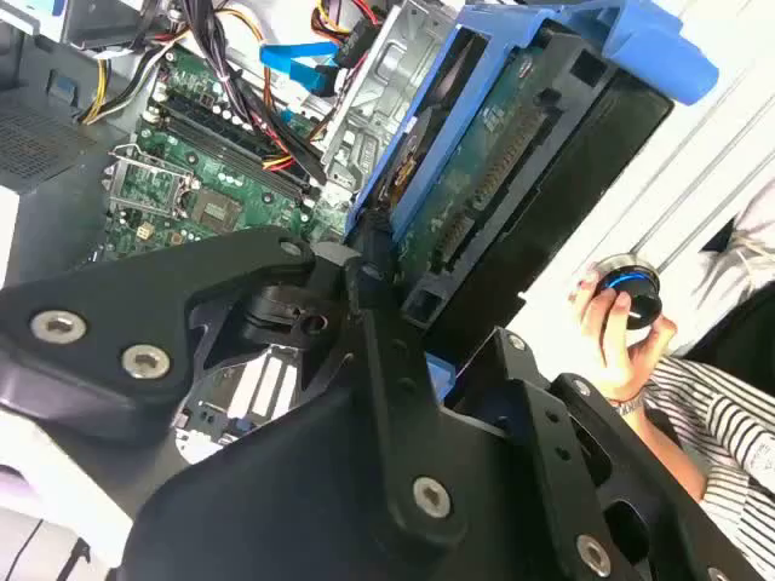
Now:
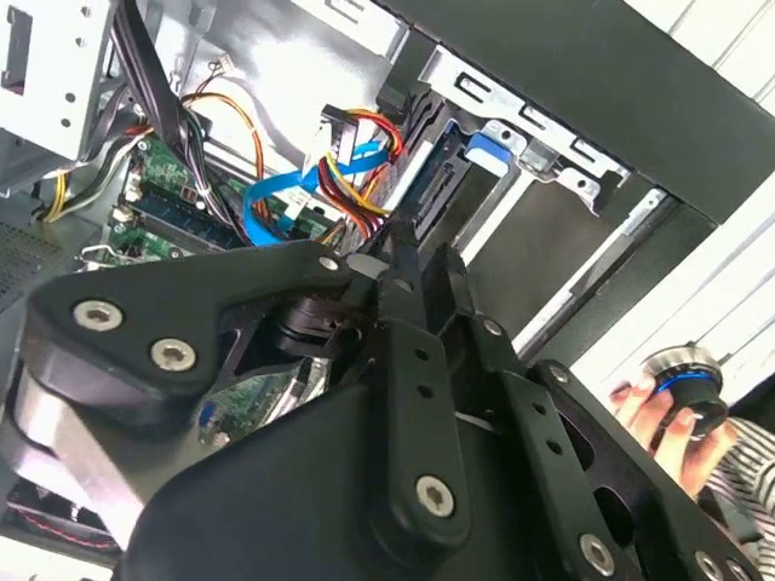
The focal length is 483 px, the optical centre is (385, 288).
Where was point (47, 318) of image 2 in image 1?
on the gripper
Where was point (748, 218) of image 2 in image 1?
[672, 133]
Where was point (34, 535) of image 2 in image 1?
hidden
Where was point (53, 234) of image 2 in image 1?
[91, 132]
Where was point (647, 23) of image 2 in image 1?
out of view
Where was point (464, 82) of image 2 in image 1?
out of view
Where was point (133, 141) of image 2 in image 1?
[163, 50]
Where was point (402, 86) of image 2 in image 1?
out of view
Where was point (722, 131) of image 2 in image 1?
out of view
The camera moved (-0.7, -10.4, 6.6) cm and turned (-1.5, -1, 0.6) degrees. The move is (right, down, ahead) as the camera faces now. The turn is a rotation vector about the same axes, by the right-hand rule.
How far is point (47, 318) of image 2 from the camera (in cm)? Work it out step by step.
Same point in image 1: it moves with the camera, so can't triangulate
Depth ≈ 6.3 cm
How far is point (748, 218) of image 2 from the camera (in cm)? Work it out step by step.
Same point in image 1: (672, 133)
Lens distortion: small
Without the rotation = (672, 133) rotated by (1.5, 1, -0.6) degrees = (684, 114)
Parallax in y = 114 − 218 = -104 px
Pixels from centre = 114 − 288 = -174 px
Depth = (focal length × move down − pixels from centre × move ahead) ÷ parallax = (483 × (-10.4) − (-174) × 6.6) ÷ (-104) = (-5023.2 − (-1148.4)) ÷ (-104) = -3874.8 ÷ (-104) = 37.3 cm
